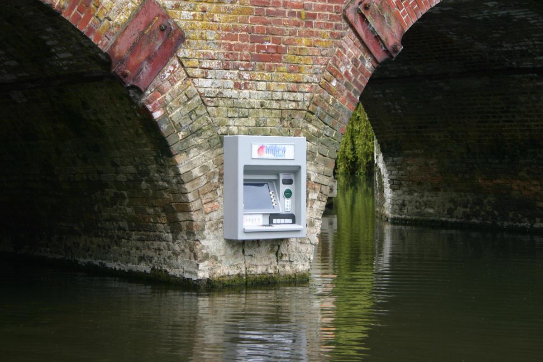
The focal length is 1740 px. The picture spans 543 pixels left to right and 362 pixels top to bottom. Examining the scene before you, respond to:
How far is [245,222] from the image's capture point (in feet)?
55.4

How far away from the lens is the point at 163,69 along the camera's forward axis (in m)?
15.9

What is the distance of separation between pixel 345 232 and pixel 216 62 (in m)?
14.0

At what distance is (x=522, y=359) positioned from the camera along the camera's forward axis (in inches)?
459

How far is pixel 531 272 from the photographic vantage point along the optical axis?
1998 cm

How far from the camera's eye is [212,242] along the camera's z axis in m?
16.7

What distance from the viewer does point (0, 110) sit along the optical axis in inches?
777

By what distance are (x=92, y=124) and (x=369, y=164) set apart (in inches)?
2325

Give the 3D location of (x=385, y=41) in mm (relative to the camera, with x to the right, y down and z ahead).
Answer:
(1196, -1461, 18226)

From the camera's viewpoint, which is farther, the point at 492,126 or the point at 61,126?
the point at 492,126

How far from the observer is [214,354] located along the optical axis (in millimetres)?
11704

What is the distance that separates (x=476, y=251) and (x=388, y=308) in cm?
875

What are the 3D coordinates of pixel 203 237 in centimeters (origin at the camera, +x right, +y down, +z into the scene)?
(-65, 54, 1655)

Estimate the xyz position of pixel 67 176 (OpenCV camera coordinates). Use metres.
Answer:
(-2.29, -0.05, 19.54)

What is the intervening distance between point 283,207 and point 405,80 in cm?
1216

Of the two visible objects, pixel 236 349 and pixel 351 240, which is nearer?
pixel 236 349

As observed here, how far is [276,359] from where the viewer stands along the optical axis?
11487 millimetres

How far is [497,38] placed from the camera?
25.7 meters

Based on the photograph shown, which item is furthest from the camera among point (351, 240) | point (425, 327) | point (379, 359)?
point (351, 240)

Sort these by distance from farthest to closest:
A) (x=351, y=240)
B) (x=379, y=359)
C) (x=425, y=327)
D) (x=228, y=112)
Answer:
(x=351, y=240) > (x=228, y=112) > (x=425, y=327) > (x=379, y=359)

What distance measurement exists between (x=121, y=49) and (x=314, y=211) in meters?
3.39

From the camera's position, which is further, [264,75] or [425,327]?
[264,75]

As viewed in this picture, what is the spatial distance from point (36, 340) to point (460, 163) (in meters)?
18.3
